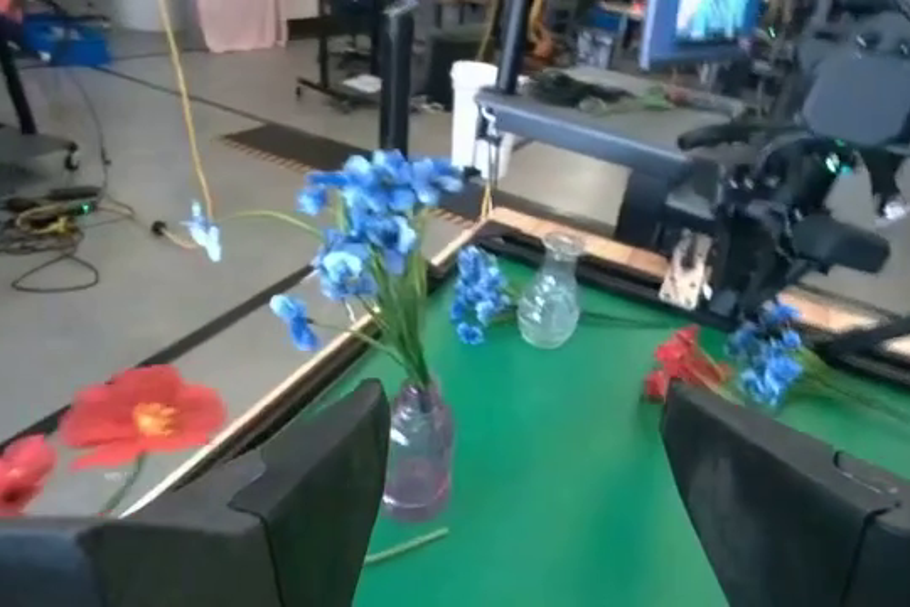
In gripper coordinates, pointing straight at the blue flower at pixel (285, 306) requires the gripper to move down.
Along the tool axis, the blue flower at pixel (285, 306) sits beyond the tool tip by 19 cm.
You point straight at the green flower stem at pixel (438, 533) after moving 4 cm left and 27 cm down.
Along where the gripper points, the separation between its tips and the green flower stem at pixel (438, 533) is 26 cm.
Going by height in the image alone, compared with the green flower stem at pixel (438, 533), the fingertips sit higher.
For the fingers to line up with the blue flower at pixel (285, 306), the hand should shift 12 cm left.
